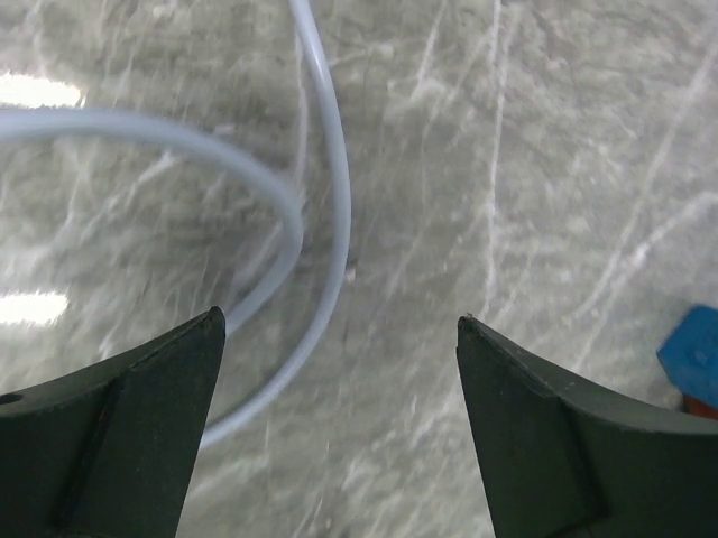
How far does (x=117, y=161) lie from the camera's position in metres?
0.162

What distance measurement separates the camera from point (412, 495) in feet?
0.949

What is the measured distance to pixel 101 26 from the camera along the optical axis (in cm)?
14.8

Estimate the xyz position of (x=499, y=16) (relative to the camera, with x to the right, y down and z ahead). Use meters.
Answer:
(0.069, -0.125, 0.212)

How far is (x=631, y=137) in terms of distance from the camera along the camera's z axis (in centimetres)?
27.7

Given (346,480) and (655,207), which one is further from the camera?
(655,207)

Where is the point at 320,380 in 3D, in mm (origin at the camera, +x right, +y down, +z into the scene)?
(-19, 57, 230)

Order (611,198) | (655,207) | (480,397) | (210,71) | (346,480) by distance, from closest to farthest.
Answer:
1. (480,397)
2. (210,71)
3. (346,480)
4. (611,198)
5. (655,207)

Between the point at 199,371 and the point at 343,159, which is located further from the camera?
the point at 343,159

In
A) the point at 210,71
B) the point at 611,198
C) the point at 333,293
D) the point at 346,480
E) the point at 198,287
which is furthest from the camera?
the point at 611,198

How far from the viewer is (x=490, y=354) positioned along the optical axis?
0.363 feet

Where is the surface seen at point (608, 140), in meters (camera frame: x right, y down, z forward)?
(0.155, -0.081, 0.269)

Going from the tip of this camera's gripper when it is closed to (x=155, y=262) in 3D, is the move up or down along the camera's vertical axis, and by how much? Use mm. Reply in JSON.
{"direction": "up", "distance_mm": 21}

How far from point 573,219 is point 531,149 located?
62 millimetres

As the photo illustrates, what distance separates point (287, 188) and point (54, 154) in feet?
0.283

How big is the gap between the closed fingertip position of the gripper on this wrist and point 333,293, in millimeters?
69

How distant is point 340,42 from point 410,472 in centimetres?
24.9

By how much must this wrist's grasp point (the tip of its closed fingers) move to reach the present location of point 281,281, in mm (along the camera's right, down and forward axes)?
(-30, -13, 55)

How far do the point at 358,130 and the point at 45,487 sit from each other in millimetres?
171

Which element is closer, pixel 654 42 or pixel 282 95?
pixel 282 95

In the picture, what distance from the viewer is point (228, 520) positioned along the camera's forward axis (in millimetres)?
232

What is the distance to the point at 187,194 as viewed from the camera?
0.577 ft

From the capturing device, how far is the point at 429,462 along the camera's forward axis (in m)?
0.286

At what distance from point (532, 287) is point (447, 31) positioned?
160mm

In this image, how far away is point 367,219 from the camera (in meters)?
0.214

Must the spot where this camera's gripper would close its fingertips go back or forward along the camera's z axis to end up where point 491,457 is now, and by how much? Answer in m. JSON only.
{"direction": "back", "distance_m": 0.040}

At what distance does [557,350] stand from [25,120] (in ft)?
1.049
